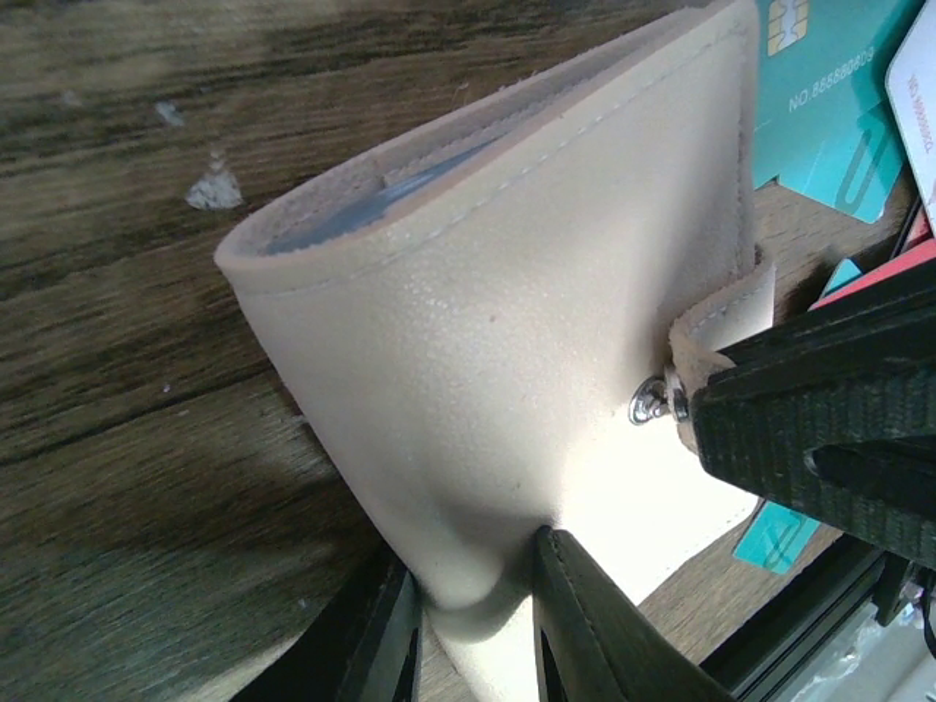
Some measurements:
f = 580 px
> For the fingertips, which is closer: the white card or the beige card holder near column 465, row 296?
The beige card holder, it's closer.
